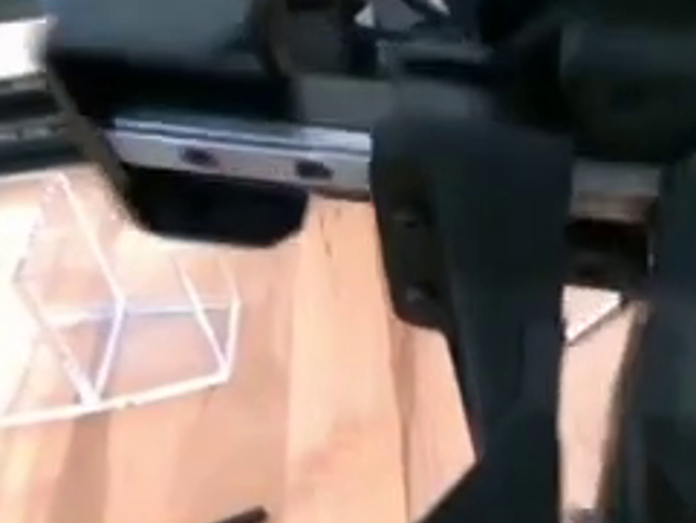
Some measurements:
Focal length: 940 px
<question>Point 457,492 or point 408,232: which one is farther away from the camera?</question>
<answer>Point 408,232.</answer>
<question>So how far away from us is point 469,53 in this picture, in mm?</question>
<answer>Approx. 149 mm.</answer>
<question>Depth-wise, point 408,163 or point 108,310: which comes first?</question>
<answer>Point 408,163.</answer>
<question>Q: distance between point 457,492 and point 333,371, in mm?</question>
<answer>Approx. 336 mm.</answer>
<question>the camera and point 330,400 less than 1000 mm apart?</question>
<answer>Yes.</answer>
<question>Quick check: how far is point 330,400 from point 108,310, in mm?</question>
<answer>Approx. 130 mm.</answer>
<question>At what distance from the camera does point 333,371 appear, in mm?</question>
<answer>Approx. 416 mm.</answer>
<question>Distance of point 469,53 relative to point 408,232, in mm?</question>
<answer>Approx. 31 mm.</answer>
